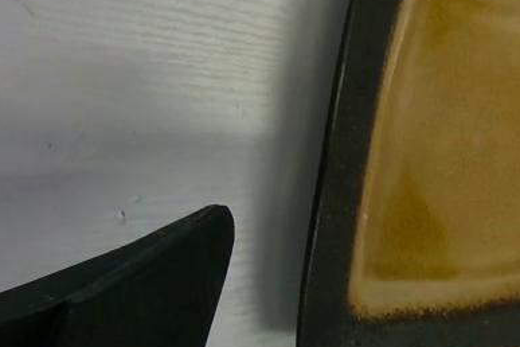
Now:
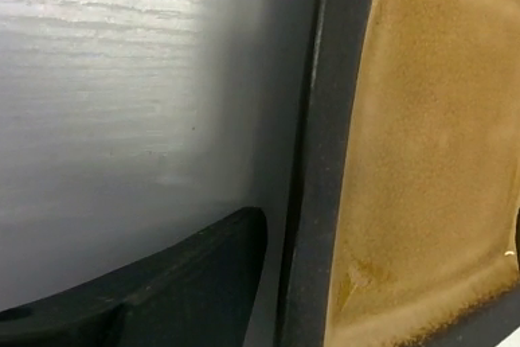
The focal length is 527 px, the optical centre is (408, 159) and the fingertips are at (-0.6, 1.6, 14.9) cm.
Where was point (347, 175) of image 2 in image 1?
[378, 151]
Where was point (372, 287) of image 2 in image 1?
[403, 253]
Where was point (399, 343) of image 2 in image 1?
[424, 308]
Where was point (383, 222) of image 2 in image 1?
[415, 199]
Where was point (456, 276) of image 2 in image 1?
[490, 270]
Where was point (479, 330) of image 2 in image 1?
[508, 322]
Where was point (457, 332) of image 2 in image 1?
[484, 317]
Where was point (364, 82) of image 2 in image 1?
[398, 79]
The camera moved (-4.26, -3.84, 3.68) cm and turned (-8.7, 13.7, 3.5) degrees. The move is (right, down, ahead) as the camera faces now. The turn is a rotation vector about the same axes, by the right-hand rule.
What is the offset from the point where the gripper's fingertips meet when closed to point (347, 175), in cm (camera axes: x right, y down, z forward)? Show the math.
Same point in image 1: (378, 151)
Lens distortion: small
Without the rotation = (378, 151) rotated by (8.7, -13.7, -3.5) degrees = (243, 74)
Disparity in x = 243 − 347 = -104 px
Pixels from centre = 243 − 408 = -165 px
Depth = (focal length × move right − pixels from centre × move ahead) ÷ disparity = (527 × (-4.26) − (-165) × 3.68) ÷ (-104) = (-2245.02 − (-607.2)) ÷ (-104) = -1637.82 ÷ (-104) = 15.7 cm
Right of the camera = (x − centre x) × depth ÷ focal length = (347 − 408) × 15.7 ÷ 527 = -1.8 cm
Down from the camera = (y − centre y) × depth ÷ focal length = (175 − 159) × 15.7 ÷ 527 = 0.5 cm
From the fingertips = (right, down, depth) − fingertips = (-1.8, 0.5, 15.7) − (-0.6, 1.6, 14.9) = (-1.2, -1.1, 0.8) cm
Would the fingertips close on that exact spot? maybe
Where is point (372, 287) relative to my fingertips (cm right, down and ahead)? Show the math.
Same point in image 1: (403, 253)
Lens distortion: small
Without the rotation = (403, 253) rotated by (8.7, -13.7, -3.5) degrees = (279, 177)
Disparity in y = 177 − 287 = -110 px
Pixels from centre = 177 − 159 = 18 px
Depth = (focal length × move down − pixels from centre × move ahead) ÷ disparity = (527 × (-3.84) − 18 × 3.68) ÷ (-110) = (-2023.68 − 66.24) ÷ (-110) = -2089.92 ÷ (-110) = 19.0 cm
Right of the camera = (x − centre x) × depth ÷ focal length = (372 − 408) × 19.0 ÷ 527 = -1.3 cm
Down from the camera = (y − centre y) × depth ÷ focal length = (287 − 159) × 19.0 ÷ 527 = 4.6 cm
From the fingertips = (right, down, depth) − fingertips = (-1.3, 4.6, 19.0) − (-0.6, 1.6, 14.9) = (-0.7, 3.0, 4.1) cm
Would the fingertips close on that exact spot? no
